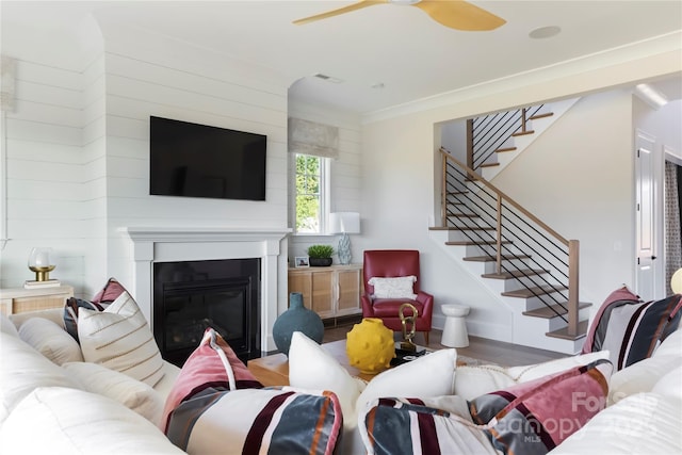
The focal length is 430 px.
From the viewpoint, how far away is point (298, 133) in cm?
543

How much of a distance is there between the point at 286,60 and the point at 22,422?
3.97 m

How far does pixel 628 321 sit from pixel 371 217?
15.0 ft

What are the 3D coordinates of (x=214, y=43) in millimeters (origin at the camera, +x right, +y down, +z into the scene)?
(-1122, -1637, 3791)

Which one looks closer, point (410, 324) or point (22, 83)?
point (22, 83)

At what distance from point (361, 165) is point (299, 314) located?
3933 millimetres

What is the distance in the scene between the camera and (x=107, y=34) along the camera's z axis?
3383 mm

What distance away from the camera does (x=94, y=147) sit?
3.60 meters

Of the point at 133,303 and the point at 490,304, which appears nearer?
the point at 133,303

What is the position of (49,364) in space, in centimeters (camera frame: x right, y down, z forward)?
(-70, 33, 103)

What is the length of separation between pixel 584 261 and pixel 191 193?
459 cm

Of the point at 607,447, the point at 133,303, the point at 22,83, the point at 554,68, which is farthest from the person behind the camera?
the point at 554,68

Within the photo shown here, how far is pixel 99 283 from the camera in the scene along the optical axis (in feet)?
11.6

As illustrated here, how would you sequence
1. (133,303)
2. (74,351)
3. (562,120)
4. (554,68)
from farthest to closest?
(562,120) → (554,68) → (133,303) → (74,351)

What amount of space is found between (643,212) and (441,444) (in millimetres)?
6068

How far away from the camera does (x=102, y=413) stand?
2.19 ft

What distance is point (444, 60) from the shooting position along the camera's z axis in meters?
4.16

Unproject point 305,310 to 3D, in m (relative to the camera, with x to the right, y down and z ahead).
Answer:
(-0.22, 0.52, 2.68)

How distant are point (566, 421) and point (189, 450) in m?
0.68

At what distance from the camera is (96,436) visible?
60 centimetres

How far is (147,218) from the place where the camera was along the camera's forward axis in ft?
12.0

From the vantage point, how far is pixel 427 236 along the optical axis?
17.9ft

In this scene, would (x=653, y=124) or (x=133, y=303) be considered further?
(x=653, y=124)
